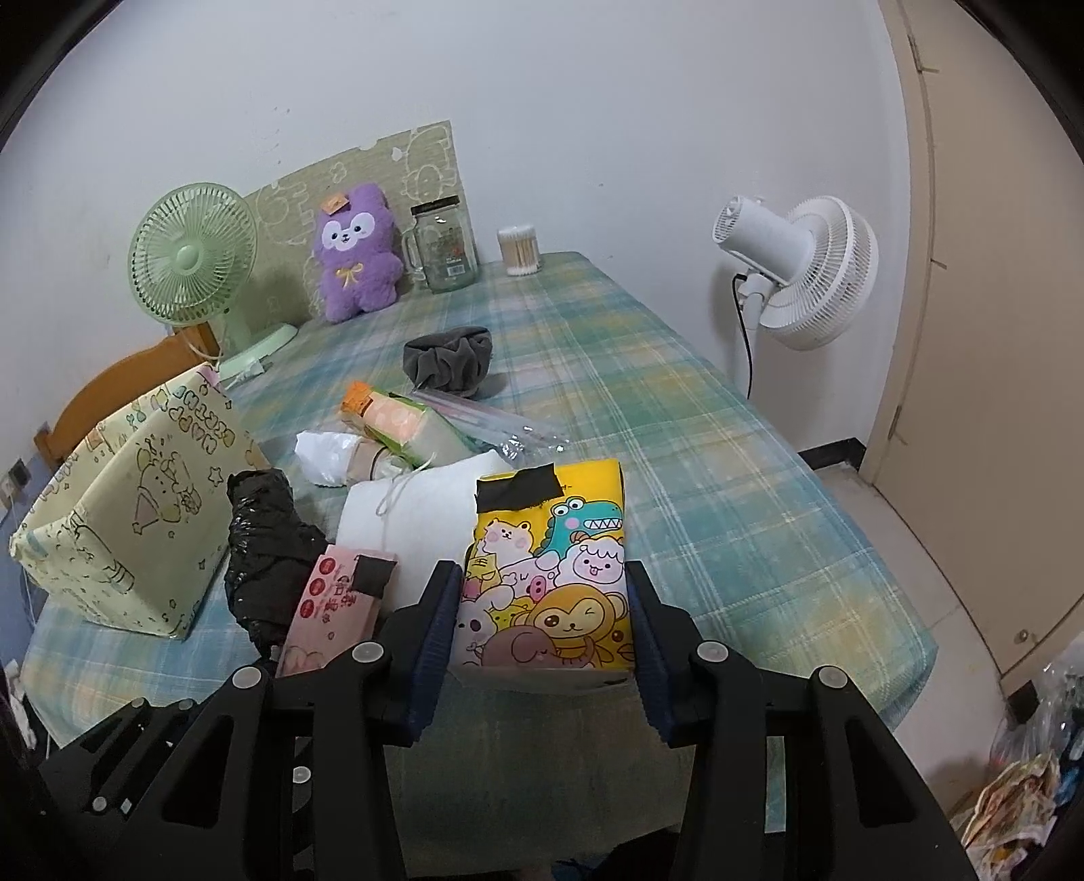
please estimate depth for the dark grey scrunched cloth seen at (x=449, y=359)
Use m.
~0.248 meters

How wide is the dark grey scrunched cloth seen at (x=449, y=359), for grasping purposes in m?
~0.040 meters

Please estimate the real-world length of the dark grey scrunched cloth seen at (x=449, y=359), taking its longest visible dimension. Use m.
~0.056 meters

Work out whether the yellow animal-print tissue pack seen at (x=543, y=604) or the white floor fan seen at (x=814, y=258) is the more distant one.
the white floor fan

